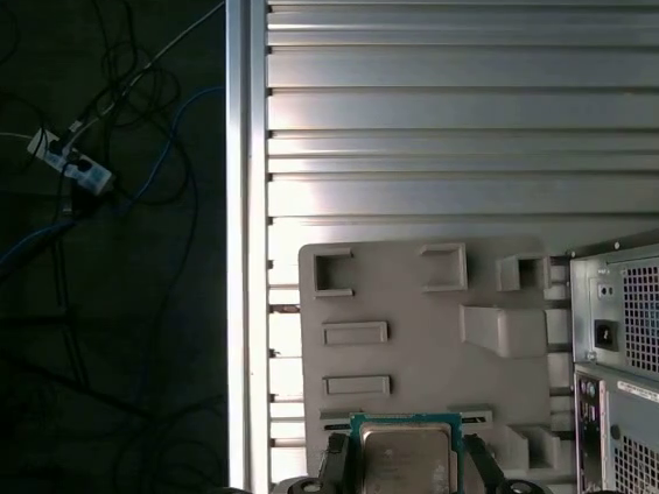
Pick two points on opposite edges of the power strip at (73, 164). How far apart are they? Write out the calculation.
True size ≈ 22.9 cm
Edge pixels: (34, 138), (106, 186)
Size in pixels = √((106 − 34)² + (186 − 138)²) = 87 px
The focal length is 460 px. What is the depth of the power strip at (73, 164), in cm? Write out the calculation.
Depth = focal length × true size / size in pixels = 460 × 22.9 / 87 = 121.1 cm
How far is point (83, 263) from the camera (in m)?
1.229
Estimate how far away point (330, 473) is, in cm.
12.2
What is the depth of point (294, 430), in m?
0.412
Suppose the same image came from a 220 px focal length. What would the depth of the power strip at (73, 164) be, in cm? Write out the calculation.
Depth = focal length × true size / size in pixels = 220 × 22.9 / 87 = 57.9 cm
